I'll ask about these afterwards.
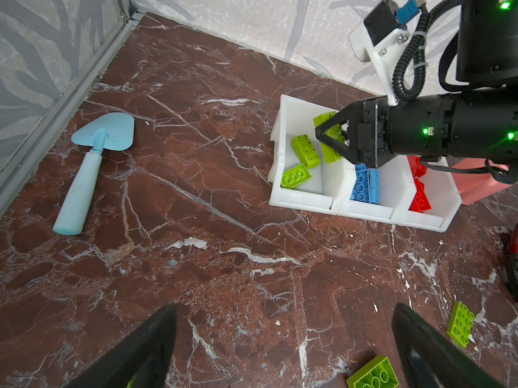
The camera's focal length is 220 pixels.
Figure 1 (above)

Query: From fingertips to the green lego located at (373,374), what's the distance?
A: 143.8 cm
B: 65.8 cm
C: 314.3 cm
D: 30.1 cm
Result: D
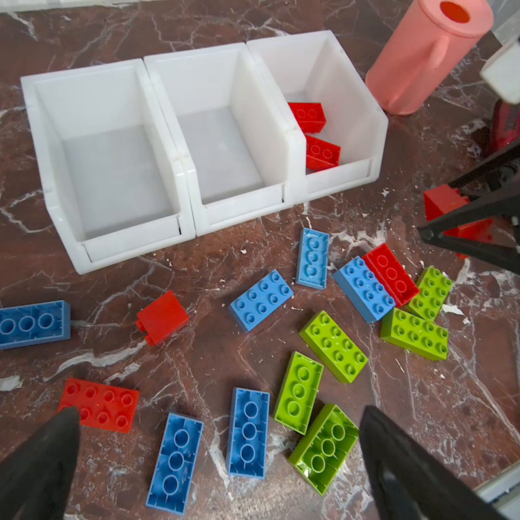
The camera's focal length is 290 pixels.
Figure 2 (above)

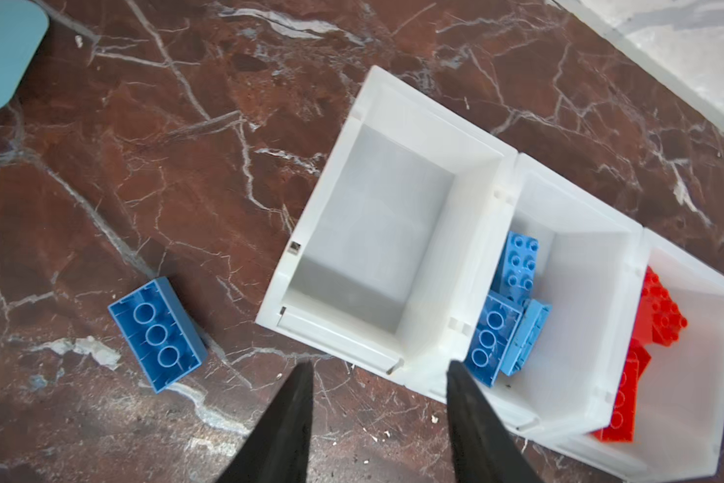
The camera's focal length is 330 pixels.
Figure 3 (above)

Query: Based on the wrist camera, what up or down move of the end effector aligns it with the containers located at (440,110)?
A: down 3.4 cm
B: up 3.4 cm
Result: B
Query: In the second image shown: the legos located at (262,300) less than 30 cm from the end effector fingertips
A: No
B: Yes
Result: B
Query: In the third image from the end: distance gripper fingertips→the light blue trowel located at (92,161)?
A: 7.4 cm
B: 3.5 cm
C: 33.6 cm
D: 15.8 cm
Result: C
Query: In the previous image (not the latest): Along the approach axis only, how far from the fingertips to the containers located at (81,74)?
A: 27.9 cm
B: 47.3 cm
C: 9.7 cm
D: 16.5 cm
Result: A
